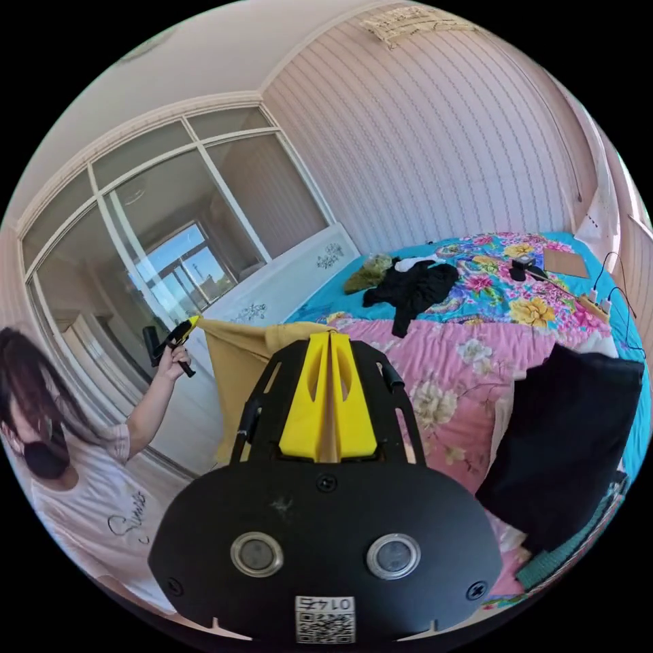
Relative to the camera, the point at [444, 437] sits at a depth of 39.7 cm.
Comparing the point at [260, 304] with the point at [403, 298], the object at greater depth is the point at [260, 304].
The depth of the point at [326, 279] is 169.4 cm.
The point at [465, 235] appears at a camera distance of 117.7 cm.
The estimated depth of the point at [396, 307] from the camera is 95.0 cm.
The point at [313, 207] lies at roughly 177.4 cm from the camera.
